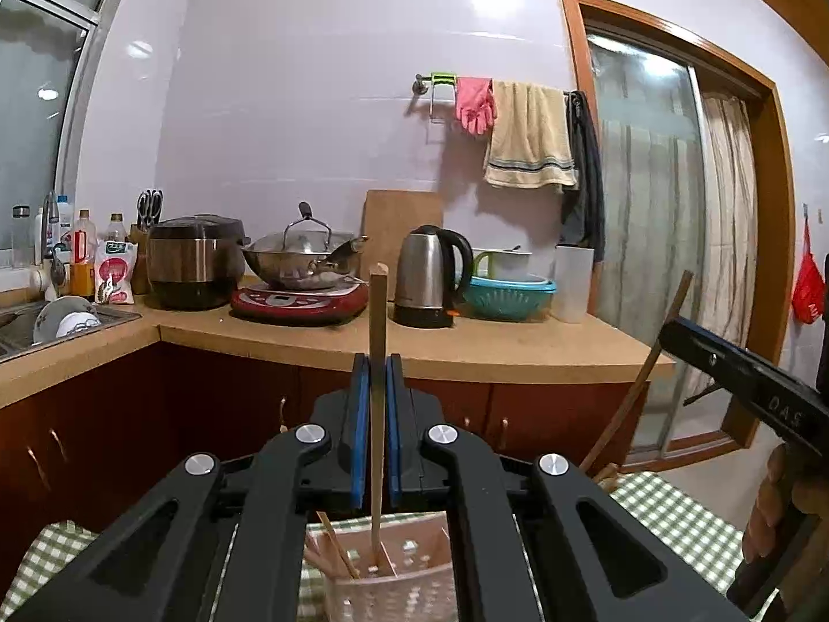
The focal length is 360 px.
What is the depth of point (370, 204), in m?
1.137
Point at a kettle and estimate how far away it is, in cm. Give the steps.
Pixel: (427, 292)
Endpoints: (397, 272), (470, 281)
Size in the image = sqrt((470 - 397)**2 + (281 - 272)**2) = 74 px
Real size ~ 17.4 cm
Depth = focal length * real size / size in the image = 360 * 17.4 / 74 = 84.6 cm
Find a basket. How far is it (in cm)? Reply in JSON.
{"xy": [423, 577], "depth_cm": 20.6}
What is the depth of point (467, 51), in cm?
105.3
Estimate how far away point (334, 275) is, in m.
0.875
